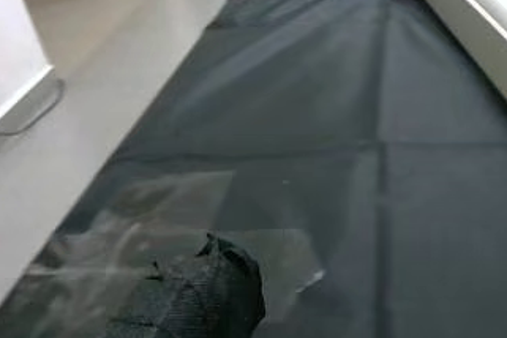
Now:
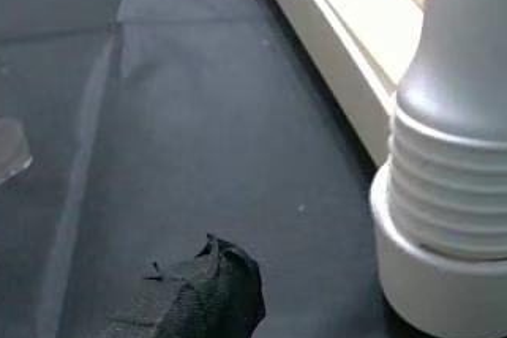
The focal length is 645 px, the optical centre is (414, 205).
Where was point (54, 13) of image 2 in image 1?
[321, 130]
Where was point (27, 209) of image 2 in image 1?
[327, 320]
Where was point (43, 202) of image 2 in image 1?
[340, 315]
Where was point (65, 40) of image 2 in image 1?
[335, 156]
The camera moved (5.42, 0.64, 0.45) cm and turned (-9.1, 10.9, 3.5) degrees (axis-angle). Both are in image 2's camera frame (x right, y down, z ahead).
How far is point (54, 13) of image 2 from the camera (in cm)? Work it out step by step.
Match in image 1: (321, 130)
Lens distortion: small
Without the rotation = (321, 130) rotated by (9.1, -10.9, -3.5) degrees = (177, 27)
Parallax in x = 177 - 54 = 123 px
Pixels from centre = 177 - 414 = -237 px
Depth = (focal length × move right - pixels from centre × move ahead) / parallax = (645 × 5.42 - (-237) × 0.45) / 123 = (3495.9 - (-106.65)) / 123 = 3602.55 / 123 = 29.3 cm
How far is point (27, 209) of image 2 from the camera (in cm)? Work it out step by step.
Match in image 1: (327, 320)
Lens distortion: small
Without the rotation = (327, 320) rotated by (9.1, -10.9, -3.5) degrees = (204, 228)
Parallax in x = 204 - 27 = 177 px
Pixels from centre = 204 - 414 = -210 px
Depth = (focal length × move right - pixels from centre × move ahead) / parallax = (645 × 5.42 - (-210) × 0.45) / 177 = (3495.9 - (-94.5)) / 177 = 3590.4 / 177 = 20.3 cm
